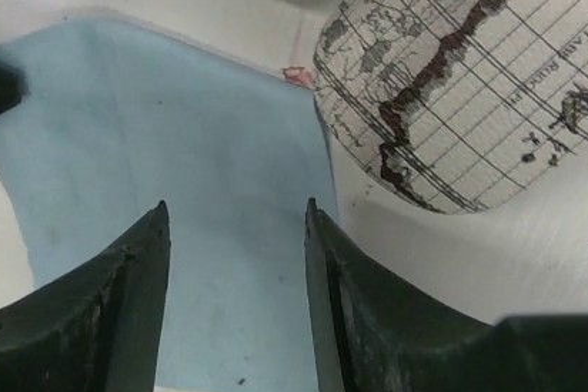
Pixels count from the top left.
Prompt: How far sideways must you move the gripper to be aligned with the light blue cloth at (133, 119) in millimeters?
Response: left: 38

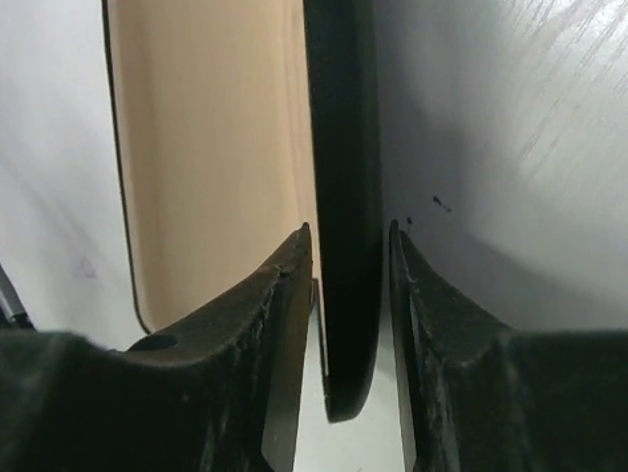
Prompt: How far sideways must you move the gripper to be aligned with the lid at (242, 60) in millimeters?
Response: left: 36

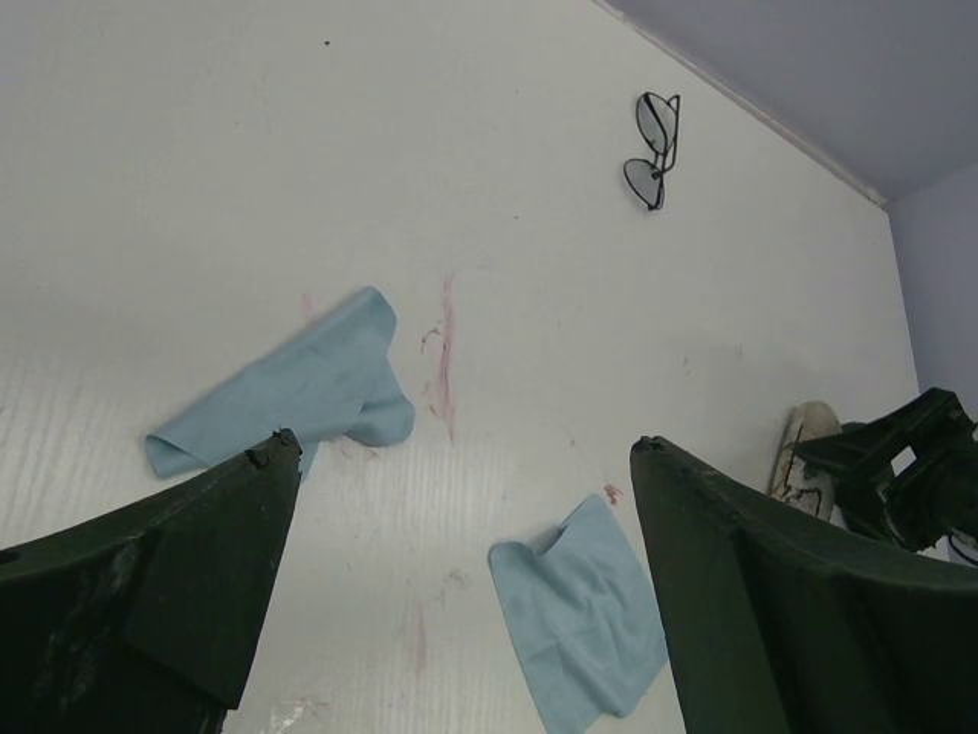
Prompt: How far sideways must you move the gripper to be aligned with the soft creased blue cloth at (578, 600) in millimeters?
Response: right: 63

